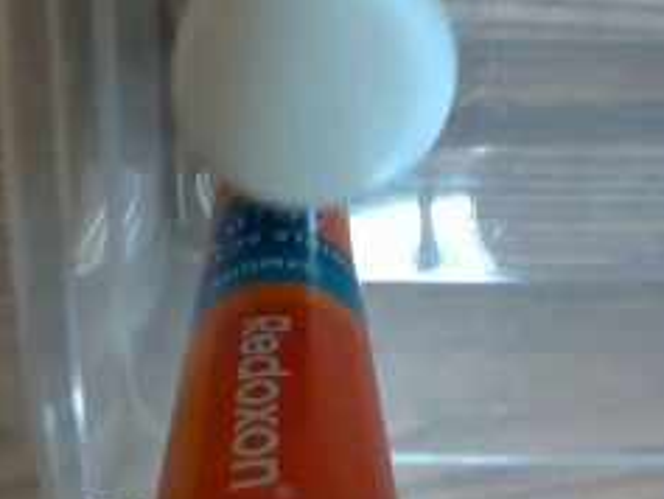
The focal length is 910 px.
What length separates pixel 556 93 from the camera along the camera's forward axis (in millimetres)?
216

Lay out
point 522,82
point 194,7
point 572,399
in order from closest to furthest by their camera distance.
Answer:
point 194,7 < point 522,82 < point 572,399

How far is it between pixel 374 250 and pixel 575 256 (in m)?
0.05

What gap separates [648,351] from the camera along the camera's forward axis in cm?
24.9

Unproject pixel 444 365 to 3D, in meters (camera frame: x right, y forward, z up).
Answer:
(0.029, 0.246, -0.031)

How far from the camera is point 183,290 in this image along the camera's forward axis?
22.9 cm

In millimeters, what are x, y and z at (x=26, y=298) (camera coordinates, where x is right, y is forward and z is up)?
(-78, 227, -12)

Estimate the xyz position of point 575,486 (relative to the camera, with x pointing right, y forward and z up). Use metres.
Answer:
(0.069, 0.268, -0.068)

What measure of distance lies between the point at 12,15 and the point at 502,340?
0.15 m

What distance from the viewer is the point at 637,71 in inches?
8.48

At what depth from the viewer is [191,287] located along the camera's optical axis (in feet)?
0.75

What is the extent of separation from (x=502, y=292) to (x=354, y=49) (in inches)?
6.28

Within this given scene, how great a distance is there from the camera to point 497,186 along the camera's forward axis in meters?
0.23

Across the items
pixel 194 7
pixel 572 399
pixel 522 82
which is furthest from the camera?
pixel 572 399

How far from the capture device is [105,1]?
0.649 feet

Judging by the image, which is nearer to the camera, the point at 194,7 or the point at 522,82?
the point at 194,7

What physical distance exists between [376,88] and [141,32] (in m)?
0.13

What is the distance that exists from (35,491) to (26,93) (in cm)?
11.6

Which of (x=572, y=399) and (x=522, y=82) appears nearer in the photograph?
(x=522, y=82)

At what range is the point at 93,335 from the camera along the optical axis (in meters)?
0.23

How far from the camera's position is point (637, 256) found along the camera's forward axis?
237 millimetres

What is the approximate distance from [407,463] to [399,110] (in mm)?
186
